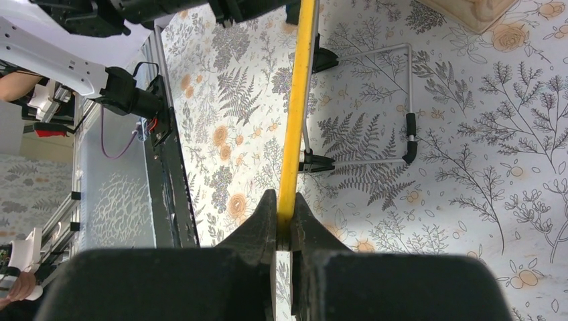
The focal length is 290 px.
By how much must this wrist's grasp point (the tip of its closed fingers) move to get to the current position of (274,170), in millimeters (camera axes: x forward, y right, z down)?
(297, -18, -7)

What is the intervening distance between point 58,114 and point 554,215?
4.620 feet

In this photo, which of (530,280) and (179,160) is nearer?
(530,280)

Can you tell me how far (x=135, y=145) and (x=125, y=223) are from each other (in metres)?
0.199

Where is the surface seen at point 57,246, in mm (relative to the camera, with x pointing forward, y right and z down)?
(913, -729, 262)

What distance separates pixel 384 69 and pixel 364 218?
0.626 ft

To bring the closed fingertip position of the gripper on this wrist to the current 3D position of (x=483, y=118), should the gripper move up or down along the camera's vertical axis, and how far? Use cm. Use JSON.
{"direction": "up", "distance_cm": 6.3}

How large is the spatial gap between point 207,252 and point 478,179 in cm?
31.9

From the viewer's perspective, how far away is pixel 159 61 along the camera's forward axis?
0.773 metres

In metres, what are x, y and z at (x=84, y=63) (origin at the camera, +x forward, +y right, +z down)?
(0.546, -0.385, -0.192)

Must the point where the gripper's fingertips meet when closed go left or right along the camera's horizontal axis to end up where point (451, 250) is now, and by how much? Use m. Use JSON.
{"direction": "right", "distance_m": 0.164}

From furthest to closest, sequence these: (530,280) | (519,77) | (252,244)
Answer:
1. (519,77)
2. (530,280)
3. (252,244)

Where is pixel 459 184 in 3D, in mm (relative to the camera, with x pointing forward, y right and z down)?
(293, 175, 21)

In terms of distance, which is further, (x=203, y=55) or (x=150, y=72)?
(x=150, y=72)

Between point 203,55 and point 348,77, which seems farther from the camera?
point 203,55

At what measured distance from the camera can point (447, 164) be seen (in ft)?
0.997

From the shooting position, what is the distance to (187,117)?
0.630m

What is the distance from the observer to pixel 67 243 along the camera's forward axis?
35.79 inches

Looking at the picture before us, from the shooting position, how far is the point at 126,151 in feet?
2.547

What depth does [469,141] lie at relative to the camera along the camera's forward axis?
0.296m

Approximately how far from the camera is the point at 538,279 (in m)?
0.243

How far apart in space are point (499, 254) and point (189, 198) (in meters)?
0.488

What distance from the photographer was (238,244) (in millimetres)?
82

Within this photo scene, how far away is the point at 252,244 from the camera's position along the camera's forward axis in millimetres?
82

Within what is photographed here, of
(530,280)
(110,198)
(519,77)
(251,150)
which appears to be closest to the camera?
(530,280)

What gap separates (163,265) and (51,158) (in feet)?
10.618

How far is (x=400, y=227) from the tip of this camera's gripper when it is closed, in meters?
0.217
